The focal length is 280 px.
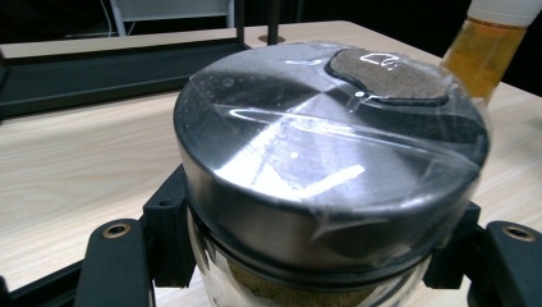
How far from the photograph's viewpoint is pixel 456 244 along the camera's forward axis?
74 millimetres

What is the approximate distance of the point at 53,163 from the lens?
0.219 metres

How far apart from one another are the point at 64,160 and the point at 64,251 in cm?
9.1

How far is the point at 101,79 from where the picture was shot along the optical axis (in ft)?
1.065

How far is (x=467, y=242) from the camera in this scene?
0.239ft

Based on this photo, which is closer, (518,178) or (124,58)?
(518,178)

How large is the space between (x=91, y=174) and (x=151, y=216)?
177mm

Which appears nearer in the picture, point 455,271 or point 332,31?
point 455,271

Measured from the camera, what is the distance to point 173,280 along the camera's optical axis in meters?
0.079

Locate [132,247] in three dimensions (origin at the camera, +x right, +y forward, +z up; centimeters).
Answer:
(-3.1, 6.2, -2.1)

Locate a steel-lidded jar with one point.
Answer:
[329, 154]

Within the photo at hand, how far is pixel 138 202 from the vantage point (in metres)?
0.196

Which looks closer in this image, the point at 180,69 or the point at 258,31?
the point at 180,69

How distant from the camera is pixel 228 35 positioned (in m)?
0.520

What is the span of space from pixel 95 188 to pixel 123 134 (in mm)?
69

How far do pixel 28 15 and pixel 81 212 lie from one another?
2.270 meters

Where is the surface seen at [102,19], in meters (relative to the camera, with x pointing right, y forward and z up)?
(-1.192, 1.954, 0.952)

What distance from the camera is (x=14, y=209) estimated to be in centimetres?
18.2
